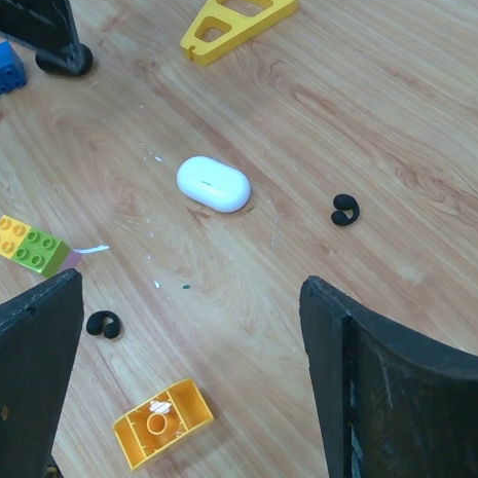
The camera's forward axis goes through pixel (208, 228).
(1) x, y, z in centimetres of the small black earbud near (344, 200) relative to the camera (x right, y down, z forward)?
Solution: (11.2, -2.3, 36.3)
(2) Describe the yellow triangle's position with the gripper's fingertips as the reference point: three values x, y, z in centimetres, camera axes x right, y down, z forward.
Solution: (3.8, -23.1, 31.2)
